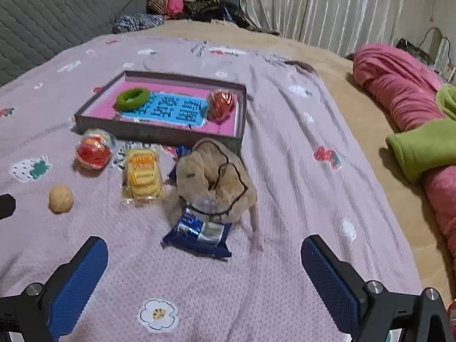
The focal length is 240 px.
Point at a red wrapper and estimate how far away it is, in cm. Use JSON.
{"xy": [222, 102], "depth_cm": 41.9}
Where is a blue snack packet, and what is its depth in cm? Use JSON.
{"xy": [204, 238], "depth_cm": 22.2}
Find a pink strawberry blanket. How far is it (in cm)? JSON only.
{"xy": [395, 80], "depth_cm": 58.9}
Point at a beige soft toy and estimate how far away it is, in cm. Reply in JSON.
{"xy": [234, 195], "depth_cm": 23.9}
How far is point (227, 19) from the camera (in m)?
1.840
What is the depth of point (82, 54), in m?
0.699
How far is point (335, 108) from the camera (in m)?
0.558
